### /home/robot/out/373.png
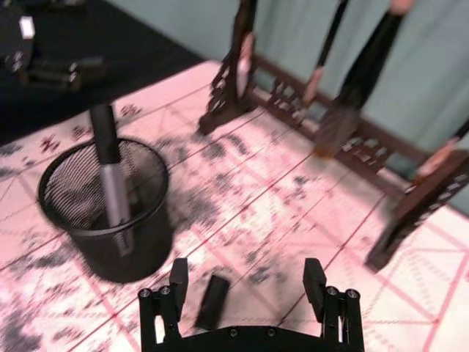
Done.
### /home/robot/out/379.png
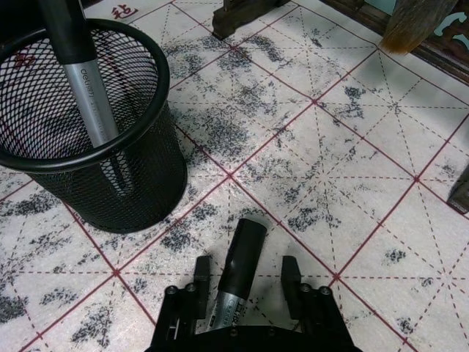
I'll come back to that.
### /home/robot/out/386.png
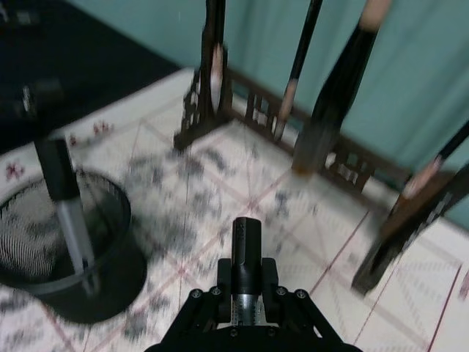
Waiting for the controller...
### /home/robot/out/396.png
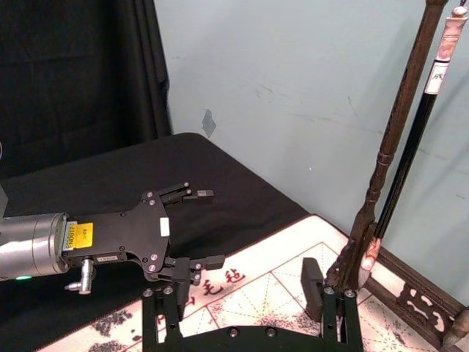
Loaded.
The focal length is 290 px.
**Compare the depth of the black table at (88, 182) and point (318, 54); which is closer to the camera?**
Point (318, 54).

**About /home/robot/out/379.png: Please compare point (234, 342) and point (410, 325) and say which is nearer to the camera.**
Point (234, 342).

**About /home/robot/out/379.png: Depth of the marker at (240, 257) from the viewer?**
0.171 m.

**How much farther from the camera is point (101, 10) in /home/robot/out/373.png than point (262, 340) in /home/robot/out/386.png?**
0.527 m.

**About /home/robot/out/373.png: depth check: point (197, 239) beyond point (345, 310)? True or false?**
True.

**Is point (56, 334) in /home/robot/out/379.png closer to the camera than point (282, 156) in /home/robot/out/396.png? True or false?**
True.

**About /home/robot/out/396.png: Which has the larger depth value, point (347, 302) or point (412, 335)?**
Point (412, 335).

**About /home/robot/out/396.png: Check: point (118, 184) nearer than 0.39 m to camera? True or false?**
False.

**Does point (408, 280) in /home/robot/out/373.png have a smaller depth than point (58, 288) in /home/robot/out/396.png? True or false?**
True.

